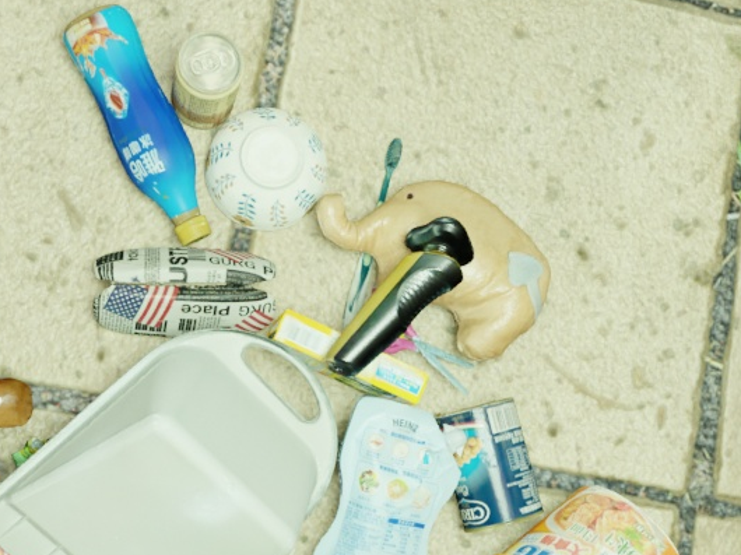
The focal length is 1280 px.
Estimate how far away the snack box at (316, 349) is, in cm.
114.5
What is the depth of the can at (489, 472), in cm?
116.6
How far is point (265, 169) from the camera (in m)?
1.131
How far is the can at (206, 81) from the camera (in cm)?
112.9
